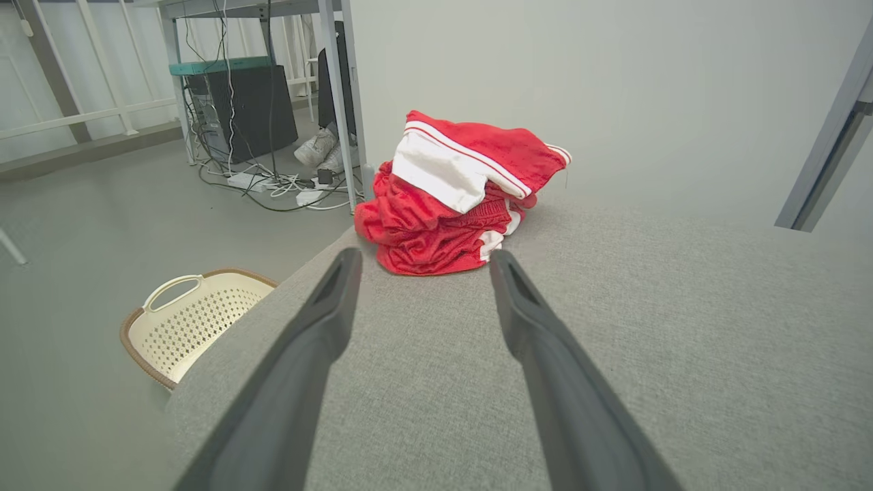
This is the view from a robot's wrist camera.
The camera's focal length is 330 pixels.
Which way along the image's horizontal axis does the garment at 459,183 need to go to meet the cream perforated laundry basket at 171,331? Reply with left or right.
left
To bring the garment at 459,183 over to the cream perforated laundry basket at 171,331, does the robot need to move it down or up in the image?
down
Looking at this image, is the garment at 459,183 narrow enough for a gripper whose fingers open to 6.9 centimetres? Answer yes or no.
no
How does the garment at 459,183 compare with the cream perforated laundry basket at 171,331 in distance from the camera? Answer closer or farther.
closer
